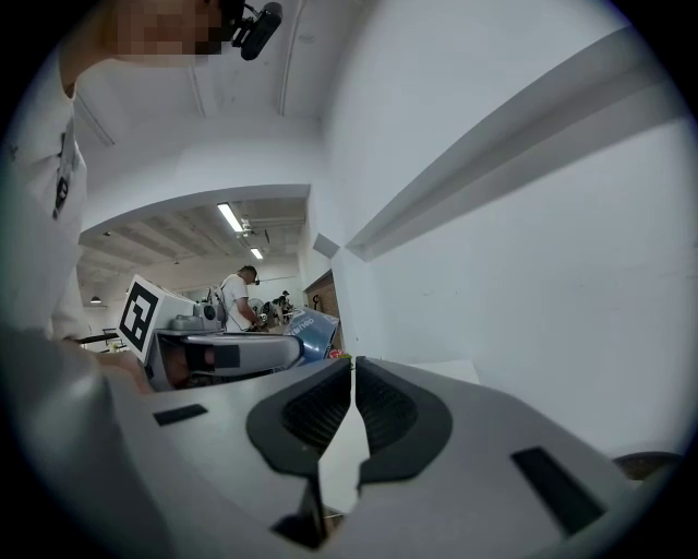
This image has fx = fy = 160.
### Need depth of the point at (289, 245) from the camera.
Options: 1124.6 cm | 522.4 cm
522.4 cm

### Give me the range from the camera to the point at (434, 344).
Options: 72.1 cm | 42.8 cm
72.1 cm

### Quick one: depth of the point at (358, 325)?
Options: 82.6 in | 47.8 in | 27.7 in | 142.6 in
47.8 in

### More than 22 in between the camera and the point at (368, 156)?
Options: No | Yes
Yes

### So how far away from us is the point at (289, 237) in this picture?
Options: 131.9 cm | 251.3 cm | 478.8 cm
478.8 cm

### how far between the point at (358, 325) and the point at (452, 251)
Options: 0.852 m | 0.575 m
0.852 m

